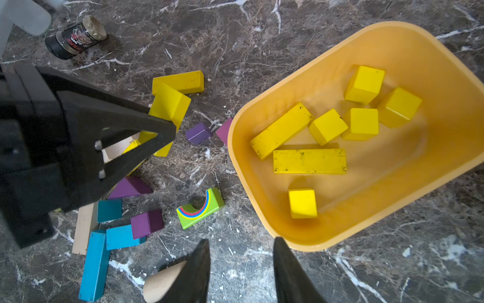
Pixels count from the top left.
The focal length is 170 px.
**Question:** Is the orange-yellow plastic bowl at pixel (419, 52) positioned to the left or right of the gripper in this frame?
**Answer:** right

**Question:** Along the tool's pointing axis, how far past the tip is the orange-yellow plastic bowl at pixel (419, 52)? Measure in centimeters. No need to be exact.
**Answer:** 15 centimeters

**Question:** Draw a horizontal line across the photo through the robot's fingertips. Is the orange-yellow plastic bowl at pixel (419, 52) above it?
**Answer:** yes

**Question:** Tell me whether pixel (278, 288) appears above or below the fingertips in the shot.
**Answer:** below

